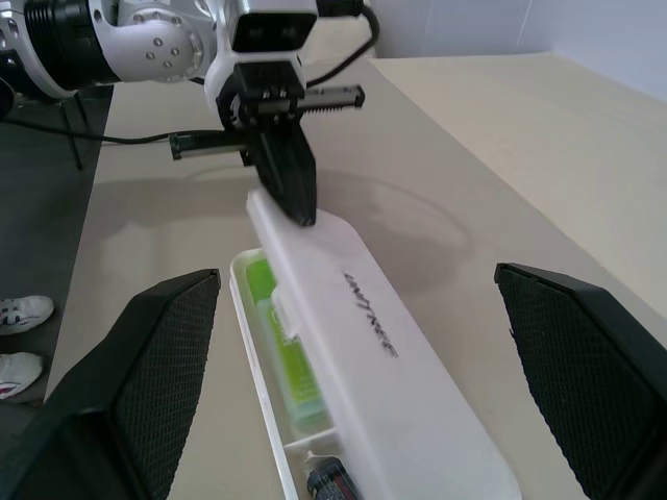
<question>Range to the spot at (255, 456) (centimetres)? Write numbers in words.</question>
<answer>Twenty-two centimetres.</answer>
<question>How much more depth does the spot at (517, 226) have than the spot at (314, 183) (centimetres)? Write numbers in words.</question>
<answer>Thirteen centimetres.</answer>
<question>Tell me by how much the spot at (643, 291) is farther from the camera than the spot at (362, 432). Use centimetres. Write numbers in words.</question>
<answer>Seventeen centimetres.</answer>
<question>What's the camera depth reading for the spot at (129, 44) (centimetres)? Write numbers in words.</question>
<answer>Twenty-seven centimetres.</answer>
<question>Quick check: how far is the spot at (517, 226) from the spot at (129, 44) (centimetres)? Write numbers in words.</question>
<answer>Thirty-four centimetres.</answer>
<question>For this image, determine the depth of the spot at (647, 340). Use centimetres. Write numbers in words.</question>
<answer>Six centimetres.</answer>
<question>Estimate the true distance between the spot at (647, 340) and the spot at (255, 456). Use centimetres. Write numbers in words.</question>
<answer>Twenty centimetres.</answer>
